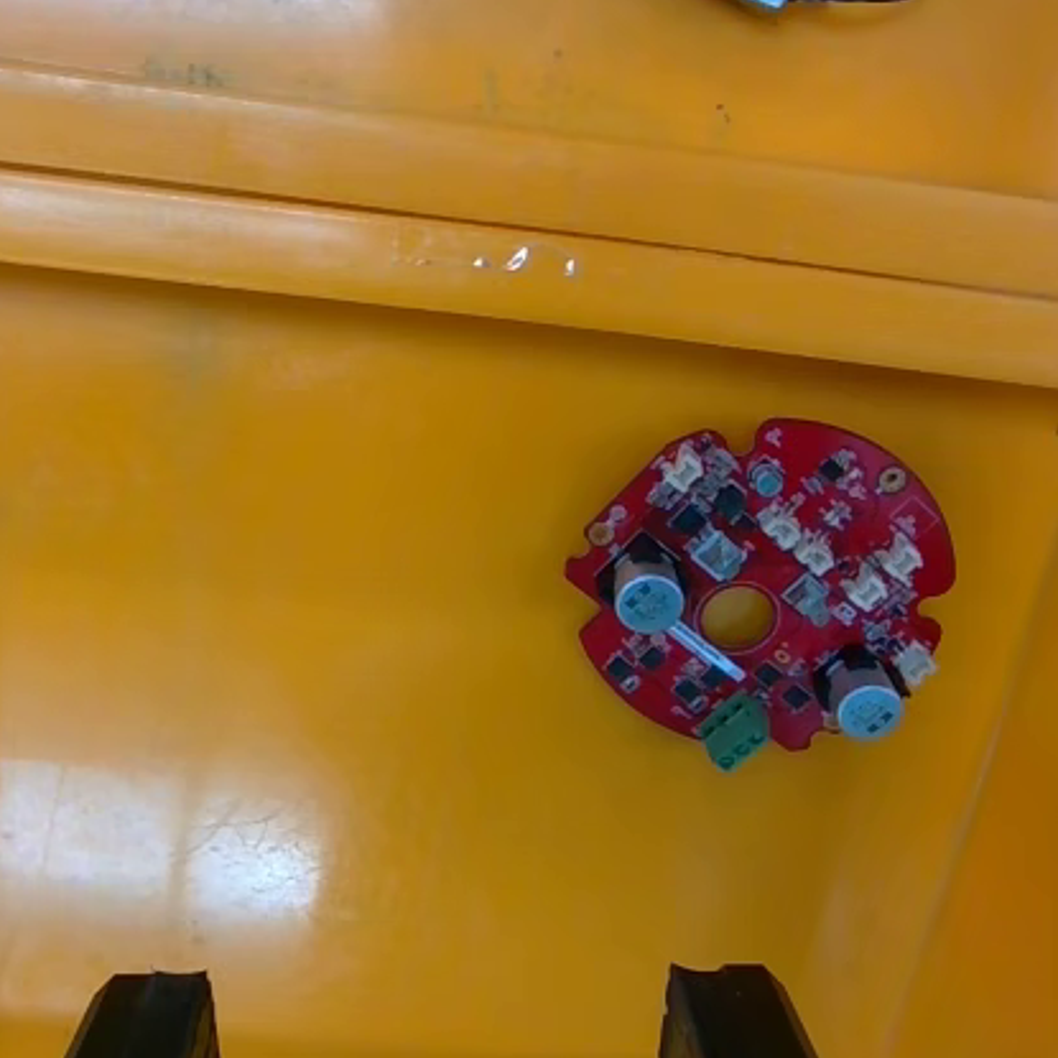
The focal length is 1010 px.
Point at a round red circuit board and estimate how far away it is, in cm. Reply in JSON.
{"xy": [768, 590], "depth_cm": 24.6}
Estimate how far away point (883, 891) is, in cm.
29.0
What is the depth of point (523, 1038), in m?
0.304
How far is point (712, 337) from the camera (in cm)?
17.5
